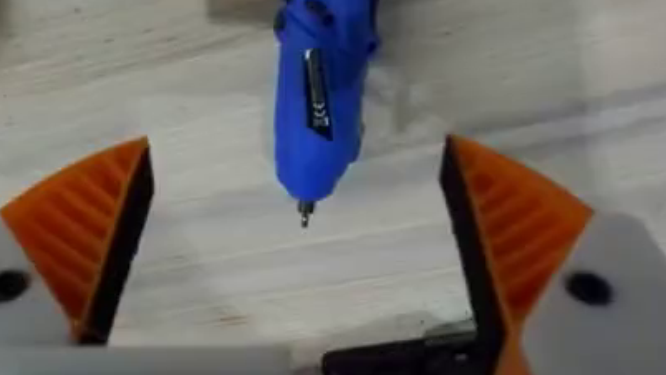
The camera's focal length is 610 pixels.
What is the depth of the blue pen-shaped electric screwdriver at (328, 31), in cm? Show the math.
True size ≈ 5.0 cm
Endpoints: (275, 30), (375, 32)
Apparent size = sqrt((375 - 275)^2 + (32 - 30)^2) = 100 px
Distance = focal length * true size / apparent size = 610 * 5.0 / 100 = 30.5 cm
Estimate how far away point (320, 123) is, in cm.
31.7
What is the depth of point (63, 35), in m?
0.35
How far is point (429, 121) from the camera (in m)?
0.36
